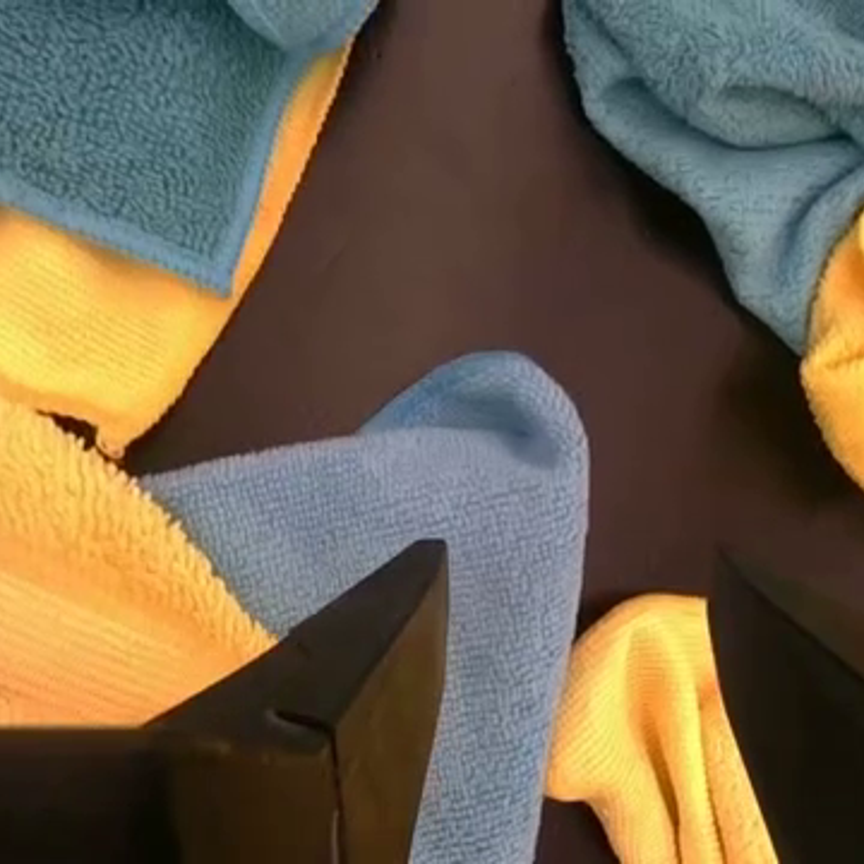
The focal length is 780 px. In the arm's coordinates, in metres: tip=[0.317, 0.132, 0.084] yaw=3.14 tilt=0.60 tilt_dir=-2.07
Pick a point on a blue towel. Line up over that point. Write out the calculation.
Blue towel: pixel (462, 483)
Where the gripper would land: (478, 566)
Gap right in the picture: about -0.004 m
Gap up in the picture: about 0.018 m
Picture right, in the arm's axes = (cos(yaw), sin(yaw)) = (cos(3.14), sin(3.14)) = (-1.000, 0.002)
Picture up, in the arm's axes = (-sin(yaw), cos(yaw)) = (-0.002, -1.000)
Move = gap right * picture right + gap up * picture up = -0.004 * (-1.000, 0.002) + 0.018 * (-0.002, -1.000) = (0.004, -0.018) m
Target = tip + move = (0.317, 0.132) + (0.004, -0.018) = (0.321, 0.114) m
Distance to move = sqrt(0.004^2 + (-0.018)^2) = 0.018 m
Lined up already (within 0.02 m)? 0.018 < 0.02, so yes
